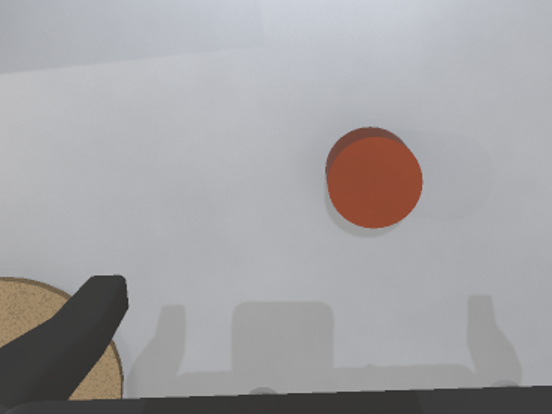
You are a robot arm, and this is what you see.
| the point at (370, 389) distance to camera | 269 millimeters |
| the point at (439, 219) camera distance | 247 millimeters |
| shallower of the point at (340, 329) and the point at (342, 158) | The point at (342, 158) |
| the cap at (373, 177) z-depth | 223 millimeters |
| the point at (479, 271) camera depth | 253 millimeters |
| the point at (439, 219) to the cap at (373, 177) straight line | 40 millimeters |
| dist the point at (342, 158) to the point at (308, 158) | 23 millimeters |
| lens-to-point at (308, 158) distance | 241 millimeters |
